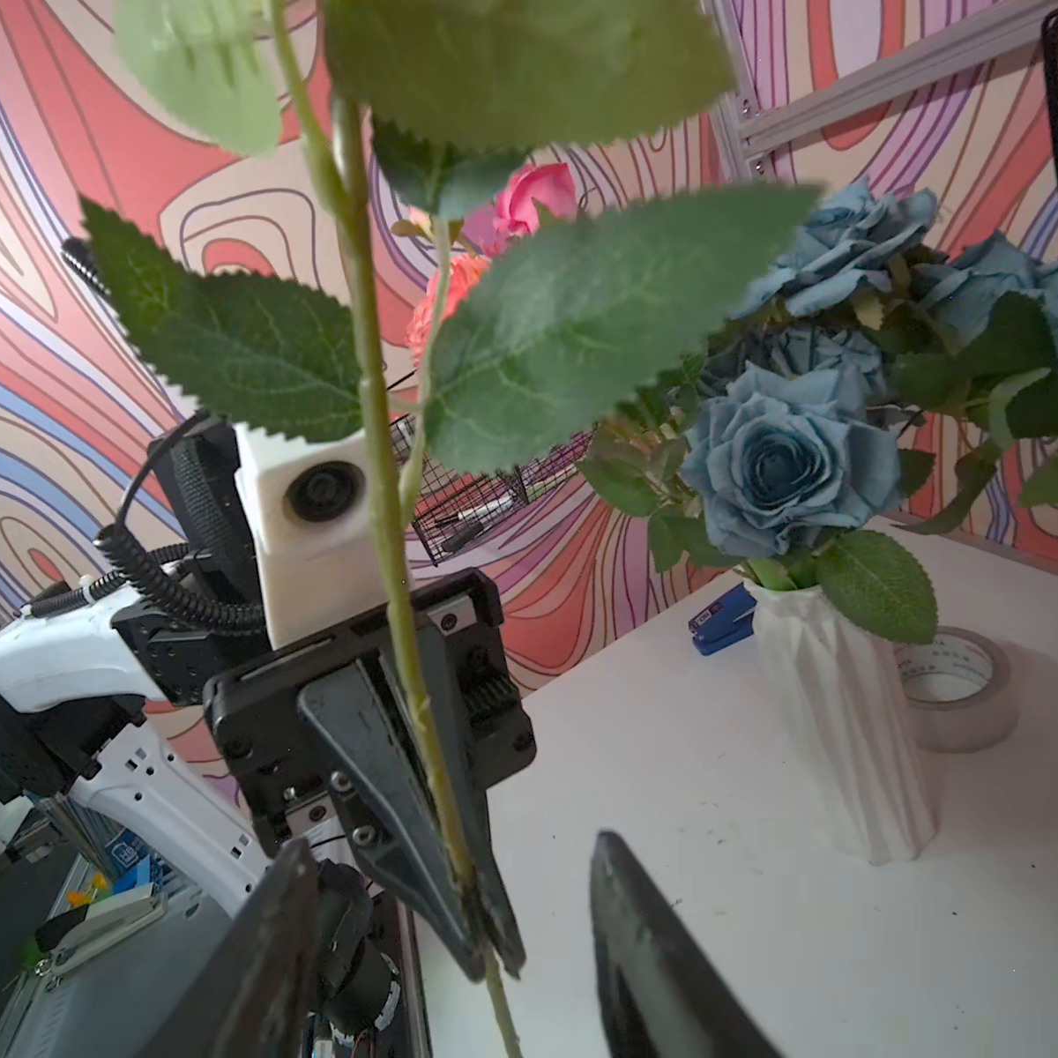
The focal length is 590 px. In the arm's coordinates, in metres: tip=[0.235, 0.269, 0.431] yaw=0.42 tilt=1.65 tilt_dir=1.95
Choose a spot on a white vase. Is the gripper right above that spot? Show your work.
White vase: at (840, 714)
Where the gripper would land: below the picture
Gap right in the picture ≈ 0.166 m
Gap up in the picture ≈ 0.263 m
Picture right, in the arm's axes = (cos(yaw), sin(yaw)) = (cos(0.42), sin(0.42)) = (0.913, 0.408)
Picture up, in the arm's axes = (-sin(yaw), cos(yaw)) = (-0.408, 0.913)
Move = gap right × picture right + gap up × picture up = 0.166 × (0.913, 0.408) + 0.263 × (-0.408, 0.913) = (0.044, 0.308) m
New position = tip + move = (0.235, 0.269) + (0.044, 0.308) = (0.279, 0.577) m
Length of the move = √(0.044² + 0.308²) = 0.311 m
Lined up (within 0.02 m)? 0.311 ≥ 0.02, so no
